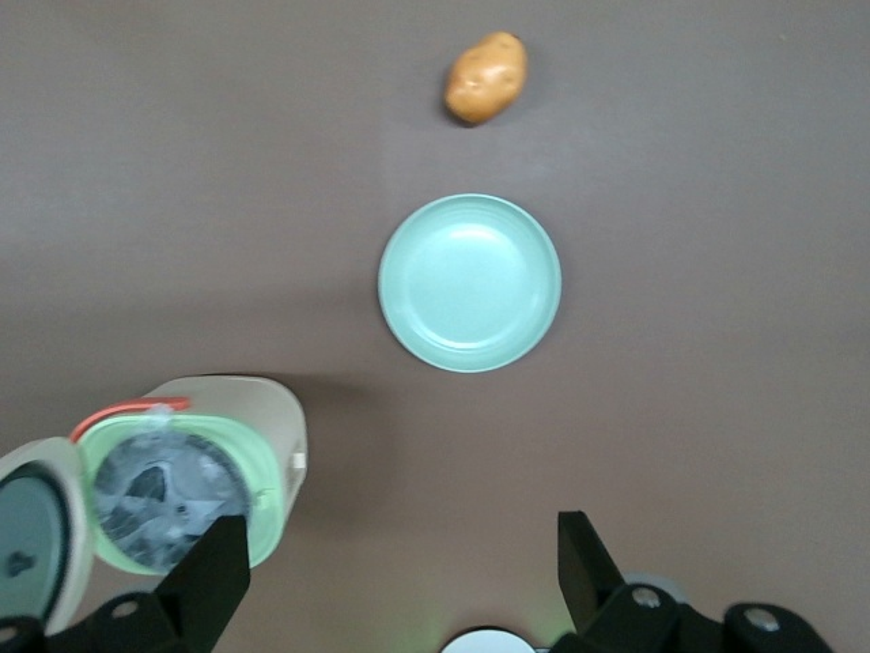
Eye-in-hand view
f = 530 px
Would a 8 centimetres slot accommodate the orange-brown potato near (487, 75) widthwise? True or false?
true
